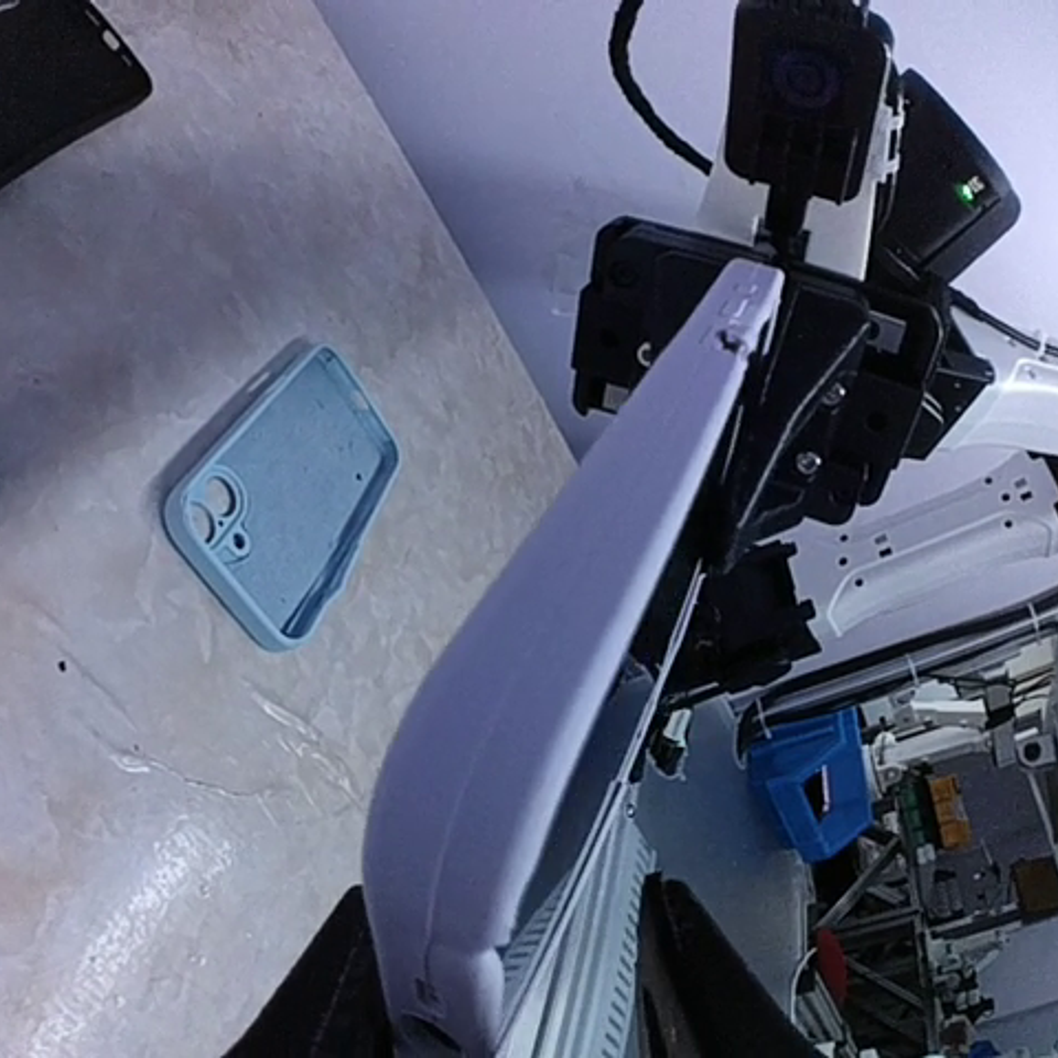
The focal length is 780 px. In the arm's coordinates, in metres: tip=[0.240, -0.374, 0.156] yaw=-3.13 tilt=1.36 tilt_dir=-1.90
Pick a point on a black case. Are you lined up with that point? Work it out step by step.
Black case: at (31, 71)
Where the gripper would land, going straight down: (28, 942)
Gap right in the image ≈ -0.147 m
Gap up in the image ≈ 0.277 m
Image right, in the arm's axes = (cos(yaw), sin(yaw)) = (cos(-3.13), sin(-3.13)) = (-1.000, -0.012)
Image up, in the arm's axes = (-sin(yaw), cos(yaw)) = (0.012, -1.000)
Move = gap right * image right + gap up * image up = -0.147 * (-1.000, -0.012) + 0.277 * (0.012, -1.000) = (0.150, -0.275) m
Target = tip + move = (0.240, -0.374) + (0.150, -0.275) = (0.390, -0.649) m
Length of the move = sqrt(0.150^2 + (-0.275)^2) = 0.313 m
Lined up (within 0.02 m)? 0.313 >= 0.02, so no
